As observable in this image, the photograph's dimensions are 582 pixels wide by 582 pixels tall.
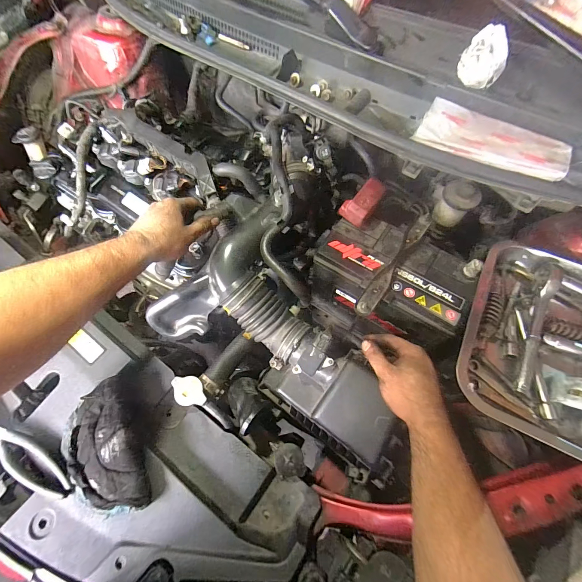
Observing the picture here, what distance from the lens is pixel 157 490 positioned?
0.399m

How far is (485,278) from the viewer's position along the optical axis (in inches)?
15.76

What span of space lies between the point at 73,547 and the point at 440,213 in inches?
28.26

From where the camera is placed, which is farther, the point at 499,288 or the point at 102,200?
the point at 102,200

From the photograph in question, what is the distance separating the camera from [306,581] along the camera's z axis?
341 millimetres

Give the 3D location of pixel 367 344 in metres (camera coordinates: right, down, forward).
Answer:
(0.107, 0.075, 0.410)

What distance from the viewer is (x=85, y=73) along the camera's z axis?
79.9 centimetres

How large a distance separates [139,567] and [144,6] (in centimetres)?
100.4

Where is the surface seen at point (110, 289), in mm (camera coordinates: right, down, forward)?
(-196, -1, 318)

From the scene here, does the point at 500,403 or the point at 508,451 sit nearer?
the point at 500,403

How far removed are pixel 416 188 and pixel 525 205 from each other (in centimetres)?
20.5

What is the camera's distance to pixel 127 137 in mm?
609

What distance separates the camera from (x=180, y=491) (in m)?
0.403

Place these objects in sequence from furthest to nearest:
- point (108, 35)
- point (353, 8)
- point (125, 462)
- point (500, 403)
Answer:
point (108, 35), point (353, 8), point (125, 462), point (500, 403)

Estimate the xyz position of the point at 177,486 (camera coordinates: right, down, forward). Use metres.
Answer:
(-0.156, 0.269, 0.405)

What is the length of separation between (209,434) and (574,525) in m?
0.445

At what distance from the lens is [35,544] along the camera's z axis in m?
0.393

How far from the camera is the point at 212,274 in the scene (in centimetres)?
44.1

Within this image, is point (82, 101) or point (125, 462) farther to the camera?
point (82, 101)

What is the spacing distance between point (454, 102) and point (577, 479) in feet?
1.611

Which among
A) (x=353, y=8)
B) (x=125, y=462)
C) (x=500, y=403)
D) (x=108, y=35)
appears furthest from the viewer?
(x=108, y=35)

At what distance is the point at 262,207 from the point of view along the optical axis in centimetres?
45.7

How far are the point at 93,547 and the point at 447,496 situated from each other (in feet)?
1.458
